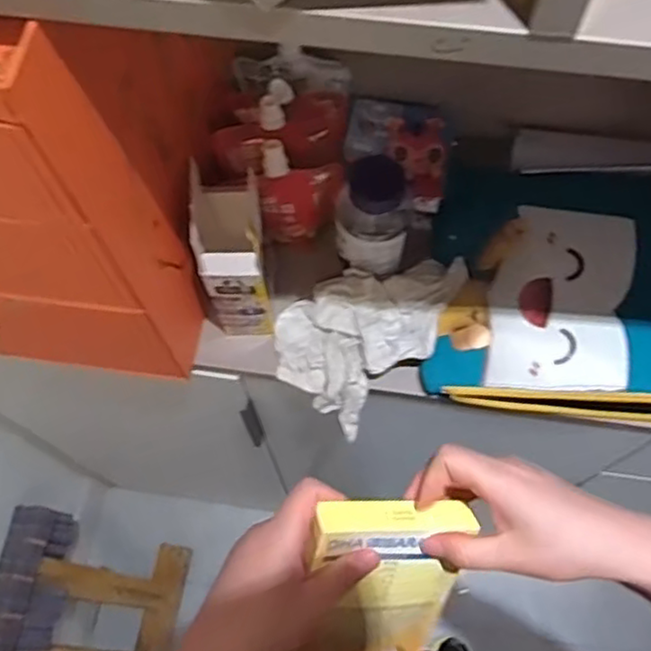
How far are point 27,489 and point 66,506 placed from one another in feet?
0.325

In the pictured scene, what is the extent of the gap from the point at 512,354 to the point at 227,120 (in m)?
0.324

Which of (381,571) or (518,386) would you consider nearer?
(381,571)

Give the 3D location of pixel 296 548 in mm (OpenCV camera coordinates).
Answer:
(-17, 131, 403)

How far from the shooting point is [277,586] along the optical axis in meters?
0.393

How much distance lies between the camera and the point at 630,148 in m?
0.668

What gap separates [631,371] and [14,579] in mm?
952

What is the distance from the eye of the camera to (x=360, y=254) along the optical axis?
23.89 inches

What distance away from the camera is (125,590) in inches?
48.65

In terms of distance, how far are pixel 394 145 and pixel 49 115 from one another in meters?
0.393

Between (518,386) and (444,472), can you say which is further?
(518,386)

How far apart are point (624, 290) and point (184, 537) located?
1.098 metres

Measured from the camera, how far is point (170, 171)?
501 millimetres

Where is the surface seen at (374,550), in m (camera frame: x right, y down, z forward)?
(0.030, 0.138, 0.423)

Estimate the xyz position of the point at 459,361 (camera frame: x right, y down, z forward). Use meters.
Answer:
(0.116, 0.031, 0.598)

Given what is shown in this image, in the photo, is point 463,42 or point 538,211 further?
point 538,211

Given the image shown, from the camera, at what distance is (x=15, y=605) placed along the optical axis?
1.051 metres

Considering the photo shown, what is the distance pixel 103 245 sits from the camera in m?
0.404

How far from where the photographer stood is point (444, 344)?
603mm

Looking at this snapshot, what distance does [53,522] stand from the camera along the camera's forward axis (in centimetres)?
112.0

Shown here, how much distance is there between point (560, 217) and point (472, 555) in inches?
13.46

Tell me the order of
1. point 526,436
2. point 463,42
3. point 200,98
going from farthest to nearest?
point 526,436 → point 200,98 → point 463,42

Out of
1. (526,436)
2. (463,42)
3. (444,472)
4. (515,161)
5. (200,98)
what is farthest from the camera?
(526,436)
